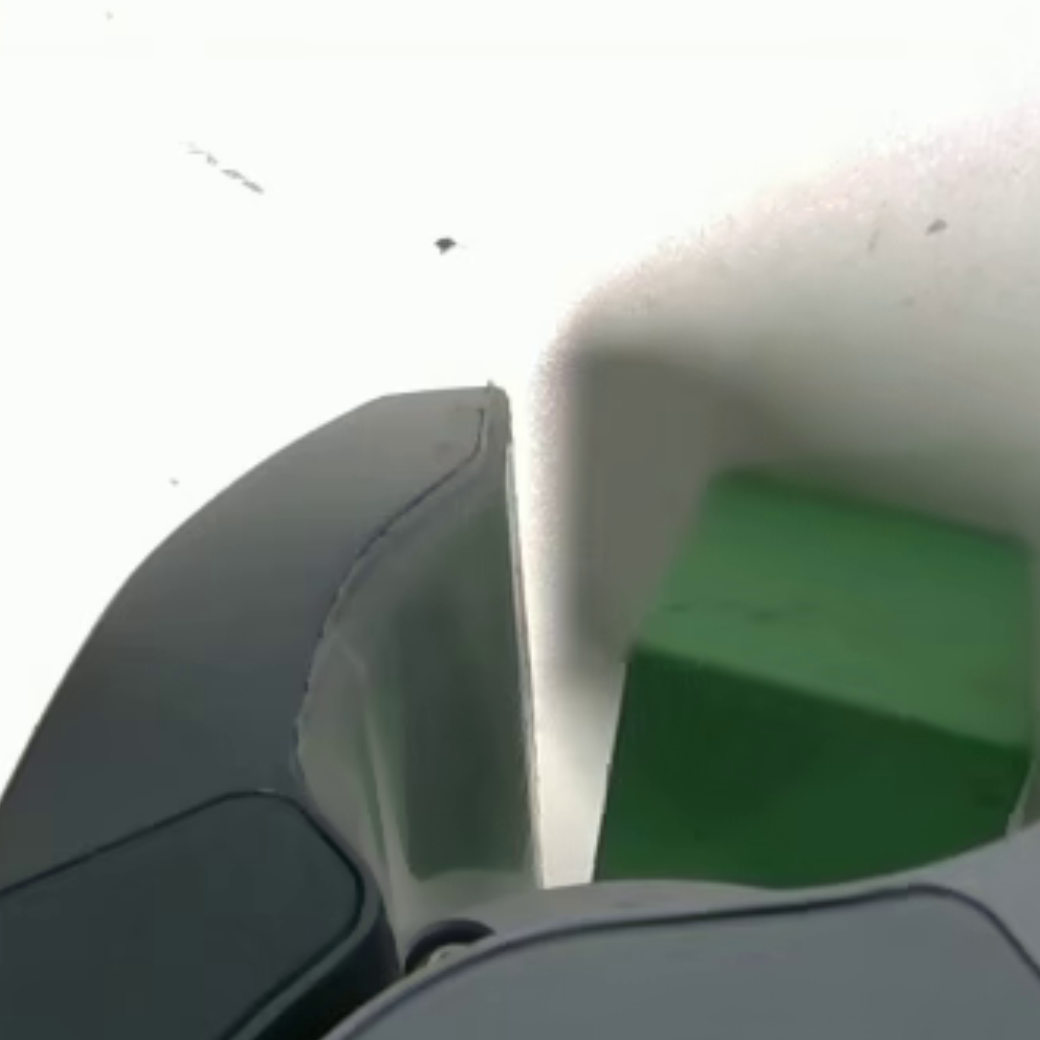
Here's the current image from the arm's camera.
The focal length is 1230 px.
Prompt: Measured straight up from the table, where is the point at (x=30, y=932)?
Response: 104 mm

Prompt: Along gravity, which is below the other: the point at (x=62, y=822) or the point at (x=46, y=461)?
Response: The point at (x=46, y=461)

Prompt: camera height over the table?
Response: 139 mm

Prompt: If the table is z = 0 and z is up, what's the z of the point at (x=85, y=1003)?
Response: 107 mm

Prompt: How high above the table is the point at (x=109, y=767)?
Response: 92 mm

